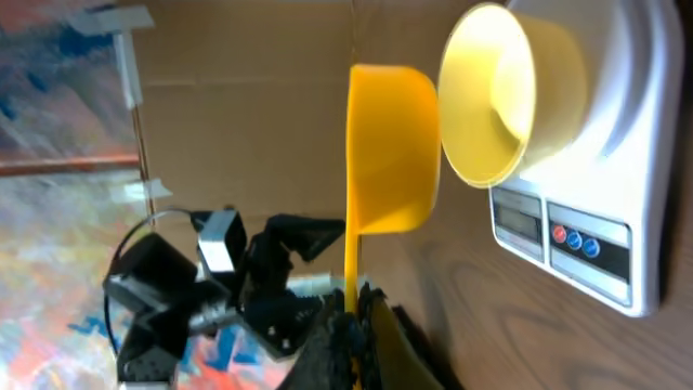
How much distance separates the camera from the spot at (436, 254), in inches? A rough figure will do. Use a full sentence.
The spot at (436, 254) appears at a camera distance of 21in.

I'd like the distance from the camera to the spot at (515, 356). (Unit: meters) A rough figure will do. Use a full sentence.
Measured from the camera, the spot at (515, 356) is 0.36m away.

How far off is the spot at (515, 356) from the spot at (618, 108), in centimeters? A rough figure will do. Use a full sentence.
The distance from the spot at (618, 108) to the spot at (515, 356) is 27cm.

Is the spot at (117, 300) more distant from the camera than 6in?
yes

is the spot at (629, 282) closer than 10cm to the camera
no

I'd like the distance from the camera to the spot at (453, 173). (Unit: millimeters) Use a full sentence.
The spot at (453, 173) appears at a camera distance of 462mm.

